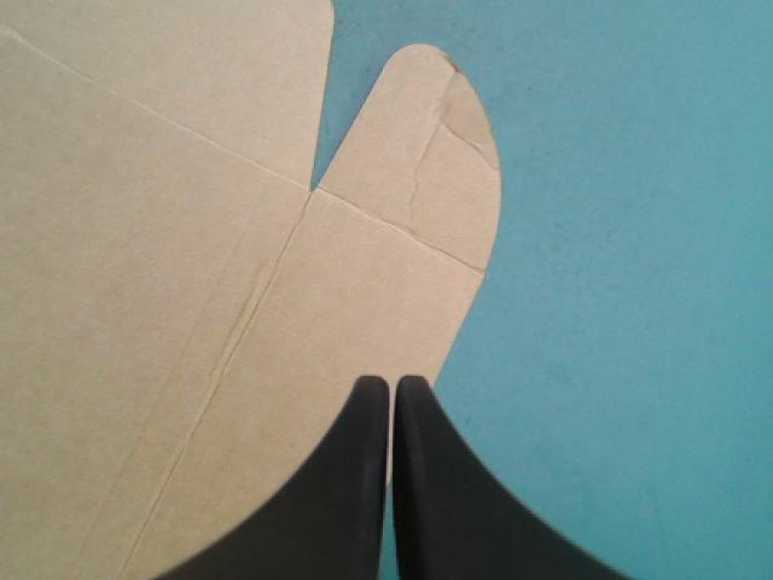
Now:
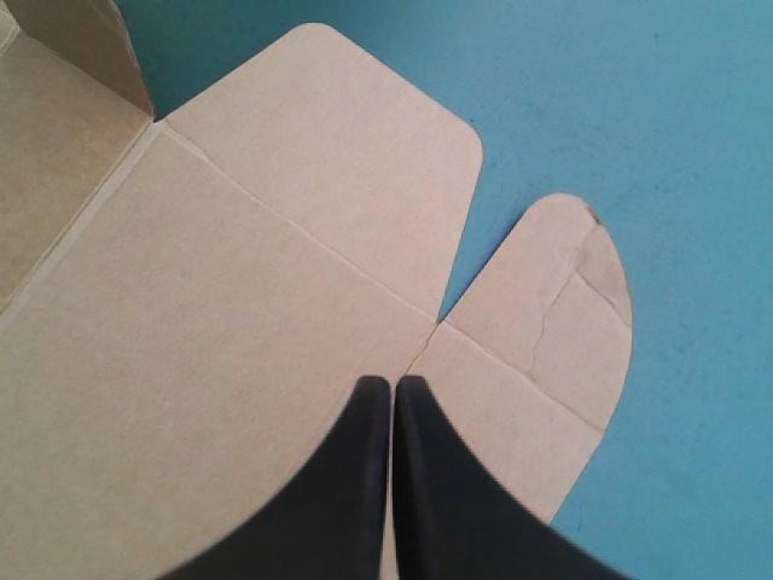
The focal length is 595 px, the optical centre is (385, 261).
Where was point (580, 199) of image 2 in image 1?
[437, 49]
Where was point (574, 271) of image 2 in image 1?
[439, 122]
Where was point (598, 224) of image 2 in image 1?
[457, 71]
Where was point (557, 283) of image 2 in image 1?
[424, 136]
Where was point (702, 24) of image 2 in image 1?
out of view
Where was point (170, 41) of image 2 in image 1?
out of view
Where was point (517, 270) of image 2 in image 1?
[383, 126]
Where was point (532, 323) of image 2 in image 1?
[402, 179]
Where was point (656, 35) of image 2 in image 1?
out of view
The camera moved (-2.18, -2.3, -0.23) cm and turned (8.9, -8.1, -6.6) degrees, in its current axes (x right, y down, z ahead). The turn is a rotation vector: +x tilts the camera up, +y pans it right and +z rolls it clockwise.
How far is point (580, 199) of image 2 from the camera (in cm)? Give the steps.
In image 1: (437, 49)
Lens distortion: small
Corrected for the turn = (437, 49) rotated by (-8.9, 8.1, 6.6) degrees = (538, 156)
Parallax in y = 156 − 199 = -43 px
Pixels from centre = 156 − 261 = -105 px
Depth = (focal length × move down − pixels from centre × move ahead) / parallax = (595 × (-2.3) − (-105) × (-0.23)) / (-43) = (-1368.5 − 24.15) / (-43) = -1392.65 / (-43) = 32.4 cm
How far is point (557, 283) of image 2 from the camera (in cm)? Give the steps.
In image 1: (424, 136)
Lens distortion: small
Corrected for the turn = (424, 136) rotated by (-8.9, 8.1, 6.6) degrees = (517, 239)
Parallax in y = 239 − 283 = -44 px
Pixels from centre = 239 − 261 = -22 px
Depth = (focal length × move down − pixels from centre × move ahead) / parallax = (595 × (-2.3) − (-22) × (-0.23)) / (-44) = (-1368.5 − 5.06) / (-44) = -1373.56 / (-44) = 31.2 cm
